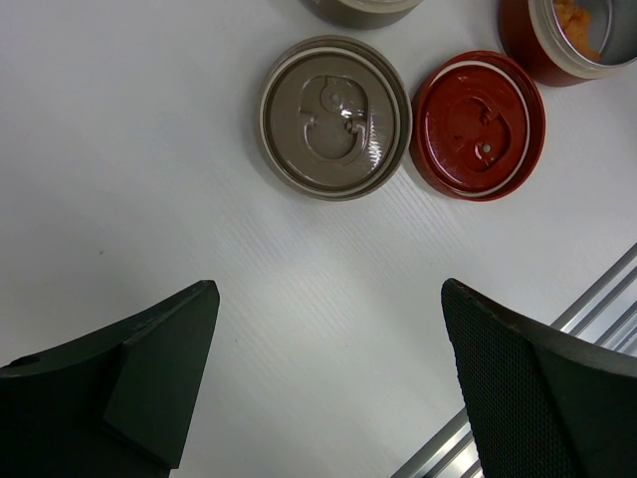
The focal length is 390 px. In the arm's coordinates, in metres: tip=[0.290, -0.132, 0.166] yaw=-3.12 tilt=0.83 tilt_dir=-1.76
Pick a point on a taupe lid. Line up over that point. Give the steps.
Taupe lid: at (335, 118)
Going straight down, the gripper lands at: (283, 252)
Gap right in the picture ≈ 0.039 m
Gap up in the picture ≈ 0.100 m
Picture right, in the arm's axes = (cos(yaw), sin(yaw)) = (cos(-3.12), sin(-3.12)) = (-1.000, -0.022)
Picture up, in the arm's axes = (-sin(yaw), cos(yaw)) = (0.022, -1.000)
Move = gap right × picture right + gap up × picture up = 0.039 × (-1.000, -0.022) + 0.100 × (0.022, -1.000) = (-0.037, -0.101) m
New position = tip + move = (0.290, -0.132) + (-0.037, -0.101) = (0.253, -0.233) m
Length of the move = √((-0.037)² + (-0.101)²) = 0.108 m
Lined up already (within 0.02 m)? 0.108 ≥ 0.02, so no
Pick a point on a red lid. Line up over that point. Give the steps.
Red lid: at (478, 124)
Going straight down, the gripper lands at: (283, 252)
Gap right in the picture ≈ 0.160 m
Gap up in the picture ≈ 0.102 m
Picture right, in the arm's axes = (cos(yaw), sin(yaw)) = (cos(-3.12), sin(-3.12)) = (-1.000, -0.022)
Picture up, in the arm's axes = (-sin(yaw), cos(yaw)) = (0.022, -1.000)
Move = gap right × picture right + gap up × picture up = 0.160 × (-1.000, -0.022) + 0.102 × (0.022, -1.000) = (-0.158, -0.106) m
New position = tip + move = (0.290, -0.132) + (-0.158, -0.106) = (0.132, -0.238) m
Length of the move = √((-0.158)² + (-0.106)²) = 0.190 m
Lined up already (within 0.02 m)? 0.190 ≥ 0.02, so no
